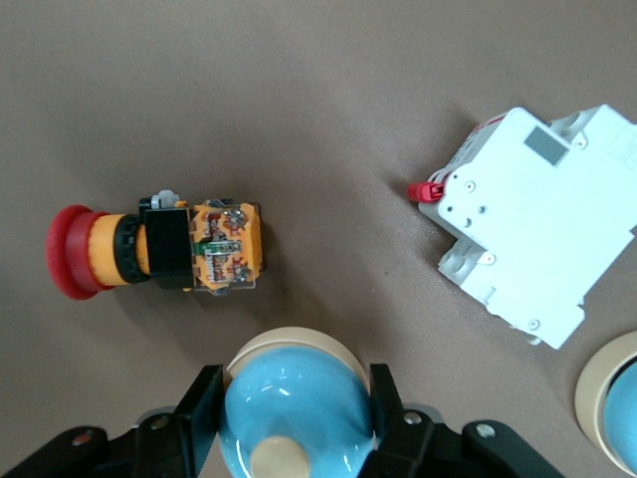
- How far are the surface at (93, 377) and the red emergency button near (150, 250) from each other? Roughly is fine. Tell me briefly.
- About 0.09 m apart.
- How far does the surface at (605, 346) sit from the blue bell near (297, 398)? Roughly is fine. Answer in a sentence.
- That's roughly 0.14 m.
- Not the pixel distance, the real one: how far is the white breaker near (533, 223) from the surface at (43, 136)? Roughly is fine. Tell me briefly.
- 0.20 m or so.
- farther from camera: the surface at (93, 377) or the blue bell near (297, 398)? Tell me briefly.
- Farther: the surface at (93, 377)
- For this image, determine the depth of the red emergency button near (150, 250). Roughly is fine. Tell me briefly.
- Approximately 0.14 m.
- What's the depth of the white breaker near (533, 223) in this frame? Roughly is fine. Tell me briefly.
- 0.13 m.
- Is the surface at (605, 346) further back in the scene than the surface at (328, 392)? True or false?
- true
